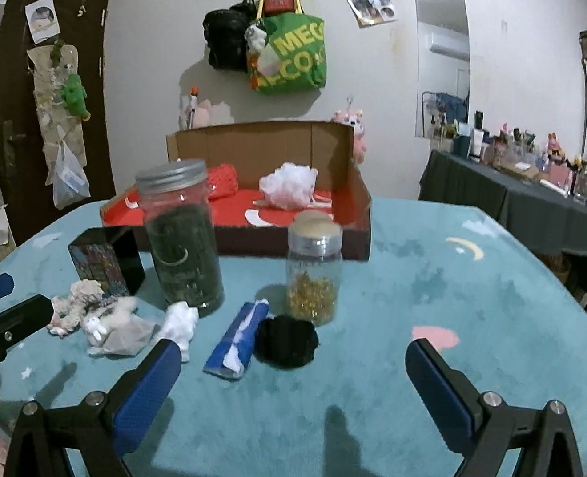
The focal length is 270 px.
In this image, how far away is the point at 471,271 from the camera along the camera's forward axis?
0.916ft

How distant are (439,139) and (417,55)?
1.430 ft

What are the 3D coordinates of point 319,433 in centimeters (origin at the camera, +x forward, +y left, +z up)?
(12.8, -1.6, -11.2)

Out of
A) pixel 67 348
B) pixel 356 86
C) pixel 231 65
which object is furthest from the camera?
pixel 356 86

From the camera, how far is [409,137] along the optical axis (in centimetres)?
118.4

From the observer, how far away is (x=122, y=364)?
0.539 ft

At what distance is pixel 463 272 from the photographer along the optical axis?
0.279m

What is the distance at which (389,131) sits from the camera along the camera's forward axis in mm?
1185

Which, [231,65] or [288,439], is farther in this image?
[231,65]

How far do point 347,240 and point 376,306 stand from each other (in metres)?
0.081

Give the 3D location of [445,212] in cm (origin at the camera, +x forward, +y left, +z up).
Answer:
(46.8, -29.2, 5.6)

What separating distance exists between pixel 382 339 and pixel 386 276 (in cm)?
9.1

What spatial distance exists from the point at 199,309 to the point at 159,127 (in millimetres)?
1425

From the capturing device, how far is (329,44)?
1031mm

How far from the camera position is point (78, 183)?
983mm

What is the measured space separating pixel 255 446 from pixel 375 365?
0.100 m

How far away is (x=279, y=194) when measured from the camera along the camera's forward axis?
0.417 meters

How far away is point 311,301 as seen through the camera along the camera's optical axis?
8.05 inches

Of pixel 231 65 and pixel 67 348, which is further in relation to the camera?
pixel 231 65

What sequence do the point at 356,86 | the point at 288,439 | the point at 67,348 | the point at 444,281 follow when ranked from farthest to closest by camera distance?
the point at 356,86
the point at 444,281
the point at 67,348
the point at 288,439

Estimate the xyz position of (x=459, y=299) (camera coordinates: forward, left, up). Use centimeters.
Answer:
(23.4, -16.8, -5.8)

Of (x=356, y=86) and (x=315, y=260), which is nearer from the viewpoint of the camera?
(x=315, y=260)

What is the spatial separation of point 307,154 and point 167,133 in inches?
45.00
